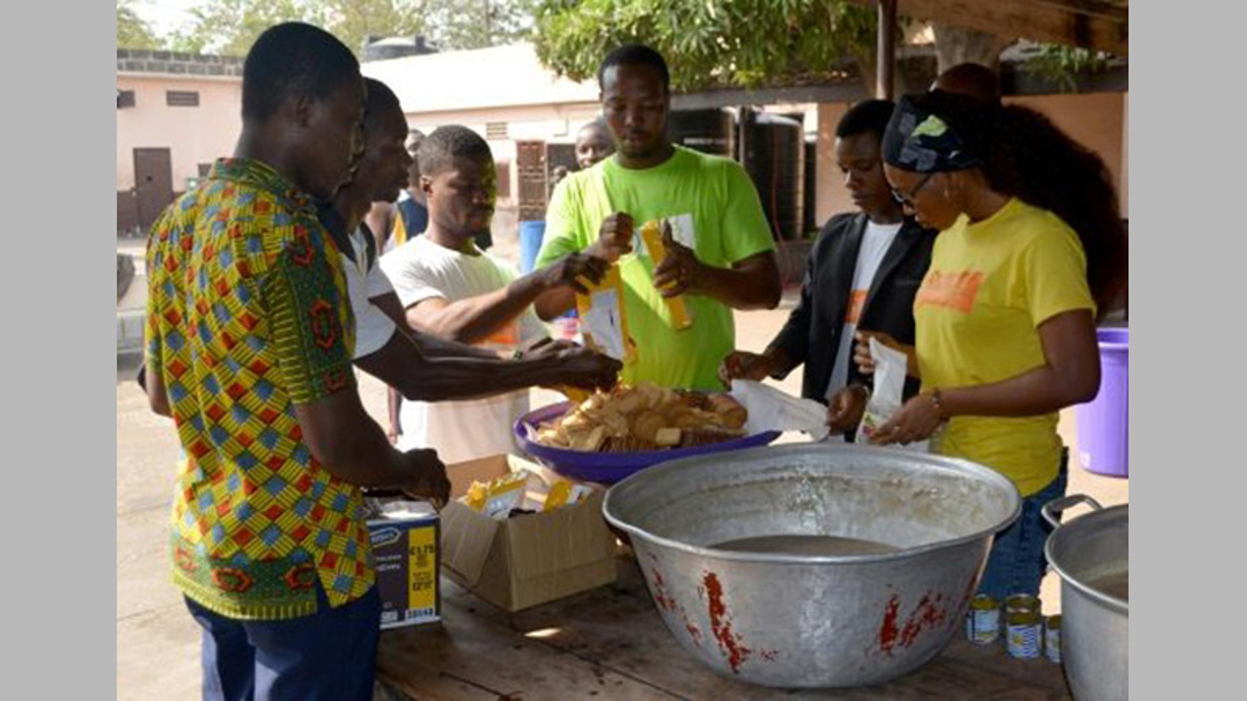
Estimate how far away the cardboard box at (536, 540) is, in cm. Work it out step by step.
Opposite edges: (439, 548), (619, 548)
True size ~ 33.9 cm
Apparent size = 619 - 439 = 180 px
Focal length ~ 1140 px
Distance from the camera = focal length * true size / apparent size = 1140 * 33.9 / 180 = 214.7 cm
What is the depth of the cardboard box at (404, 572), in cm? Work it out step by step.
Opposite edges: (402, 499), (403, 627)
True size ~ 22.9 cm
Apparent size = sqrt((403 - 402)**2 + (627 - 499)**2) = 128 px
Distance from the camera = focal length * true size / apparent size = 1140 * 22.9 / 128 = 204.0 cm
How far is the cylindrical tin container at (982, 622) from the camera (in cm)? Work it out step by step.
Opposite edges: (983, 594), (983, 645)
True size ~ 8.3 cm
Apparent size = 645 - 594 = 51 px
Distance from the camera = focal length * true size / apparent size = 1140 * 8.3 / 51 = 185.5 cm
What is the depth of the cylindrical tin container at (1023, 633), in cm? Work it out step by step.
Opposite edges: (1024, 612), (1024, 660)
True size ~ 7.6 cm
Apparent size = 660 - 612 = 48 px
Distance from the camera = focal length * true size / apparent size = 1140 * 7.6 / 48 = 180.5 cm
